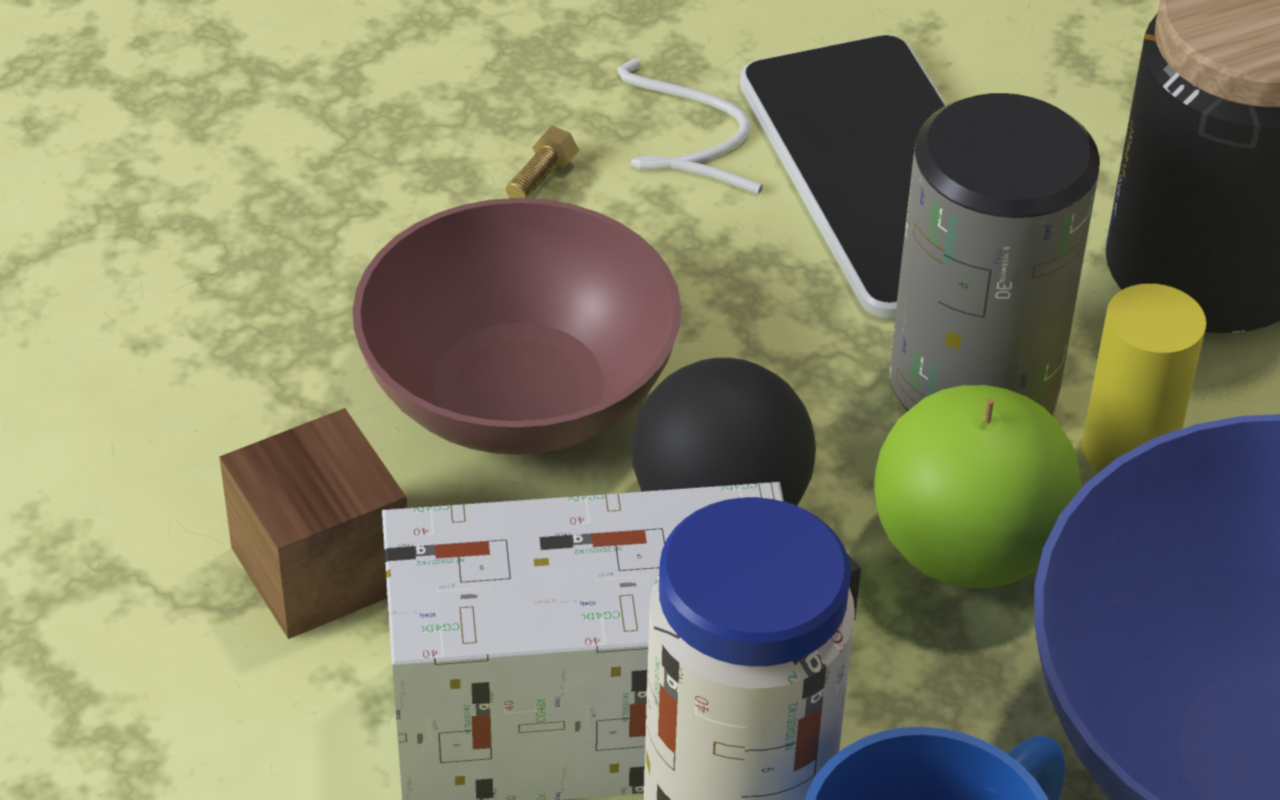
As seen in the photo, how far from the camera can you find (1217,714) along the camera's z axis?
98.3 centimetres

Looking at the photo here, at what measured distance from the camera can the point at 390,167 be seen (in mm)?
1180

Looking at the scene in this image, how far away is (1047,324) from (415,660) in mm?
283

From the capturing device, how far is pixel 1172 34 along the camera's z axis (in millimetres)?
1042

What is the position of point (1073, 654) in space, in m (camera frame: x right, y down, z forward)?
(0.147, 0.086, 0.961)

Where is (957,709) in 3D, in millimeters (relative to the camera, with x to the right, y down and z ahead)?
(111, 108, 988)

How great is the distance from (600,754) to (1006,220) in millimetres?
235

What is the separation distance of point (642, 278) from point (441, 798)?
0.778ft

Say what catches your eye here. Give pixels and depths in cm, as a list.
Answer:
- box (528, 641): 90.2 cm
- jar (746, 653): 81.6 cm

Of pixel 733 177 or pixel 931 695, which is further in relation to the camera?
pixel 733 177

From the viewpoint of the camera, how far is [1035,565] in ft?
3.284

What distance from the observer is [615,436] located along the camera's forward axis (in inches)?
42.35

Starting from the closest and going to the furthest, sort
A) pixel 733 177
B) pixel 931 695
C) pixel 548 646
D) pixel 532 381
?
pixel 548 646
pixel 931 695
pixel 532 381
pixel 733 177

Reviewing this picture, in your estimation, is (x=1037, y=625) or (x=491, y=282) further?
(x=491, y=282)

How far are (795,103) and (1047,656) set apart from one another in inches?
14.21

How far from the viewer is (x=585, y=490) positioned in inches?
41.59

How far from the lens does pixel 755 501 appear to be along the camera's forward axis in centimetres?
84.8

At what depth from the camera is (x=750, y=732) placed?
83.9 cm
